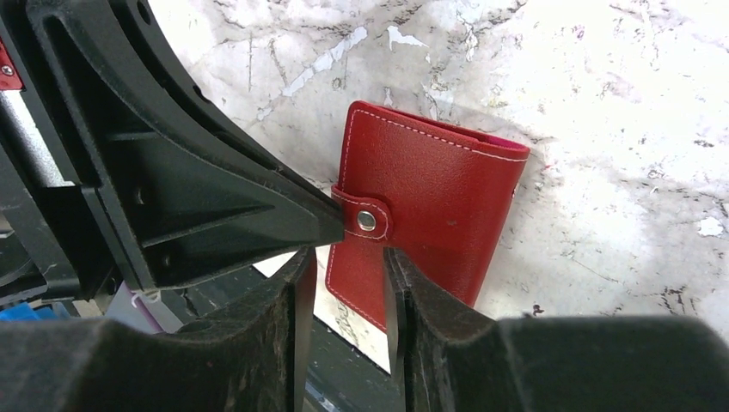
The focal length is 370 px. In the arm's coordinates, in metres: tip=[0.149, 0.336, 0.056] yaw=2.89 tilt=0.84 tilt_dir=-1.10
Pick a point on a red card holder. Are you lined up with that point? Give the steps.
Red card holder: pixel (424, 188)
Where the gripper would land if lowered straight down: (378, 239)
Gap right in the image ≈ 0.019 m
Gap up in the image ≈ 0.026 m
Image right, in the arm's axes = (cos(yaw), sin(yaw)) = (cos(2.89), sin(2.89)) = (-0.969, 0.249)
Image up, in the arm's axes = (-sin(yaw), cos(yaw)) = (-0.249, -0.969)
Move = gap right · image right + gap up · image up = 0.019 · (-0.969, 0.249) + 0.026 · (-0.249, -0.969) = (-0.025, -0.020) m
Target = tip + move = (0.149, 0.336) + (-0.025, -0.020) = (0.124, 0.316) m
Distance to move = √((-0.025)² + (-0.020)²) = 0.032 m
Lined up (within 0.02 m)? 0.032 ≥ 0.02, so no
